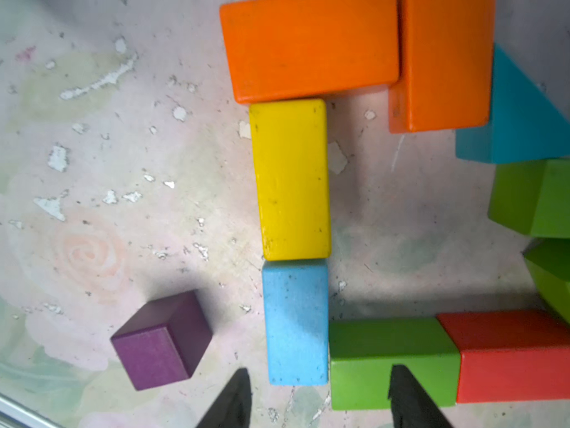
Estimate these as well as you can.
> Verify: TCP axis passes within 0.83 in of the blue brick @ [296, 323]. Answer in JSON.
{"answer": true}
> Verify: TCP axis passes within 1.9 in of the teal triangle @ [517, 119]. Answer in JSON.
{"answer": false}
> Verify: TCP axis passes within 2 in of the orange brick @ [309, 42]. Answer in JSON.
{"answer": false}
> Verify: TCP axis passes within 0.9 in of the yellow brick @ [291, 180]. Answer in JSON.
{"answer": false}
> Verify: TCP axis passes within 1 in of the purple cube @ [162, 339]. Answer in JSON.
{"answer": false}
> How far ahead of the fingertips is the red brick @ [517, 355], measured along the gripper's pointing direction? (Unit: inches) Answer in JSON.
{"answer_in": 1.1}
> Tell me whether the jaws would still fall short of the purple cube @ [162, 339] once pushed 2 in along their axis. Answer in JSON.
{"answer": false}
> What's the along-axis gap between the gripper tips and the blue brick @ [296, 323]? (Unit: inches) Answer in JSON.
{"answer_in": 1.1}
